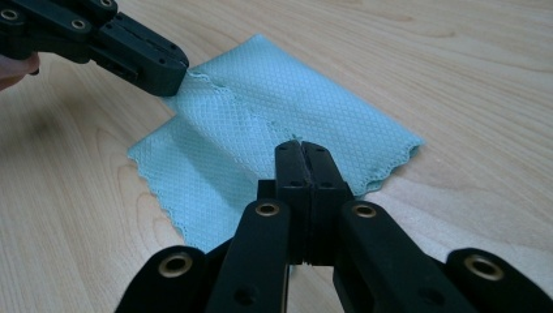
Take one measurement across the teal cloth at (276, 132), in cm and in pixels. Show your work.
Real size ≈ 13.0 cm
Endpoints: (157, 195), (351, 94)
Size in pixels = √((351 - 157)² + (195 - 94)²) = 219 px
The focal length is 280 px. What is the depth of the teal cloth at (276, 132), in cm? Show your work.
Distance from the camera = focal length × real size / size in pixels = 280 × 13.0 / 219 = 16.6 cm
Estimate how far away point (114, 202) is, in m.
0.17
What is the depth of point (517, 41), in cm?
18.1
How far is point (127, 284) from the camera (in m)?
0.14
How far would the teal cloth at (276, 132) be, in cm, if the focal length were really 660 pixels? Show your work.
Distance from the camera = focal length × real size / size in pixels = 660 × 13.0 / 219 = 39.2 cm
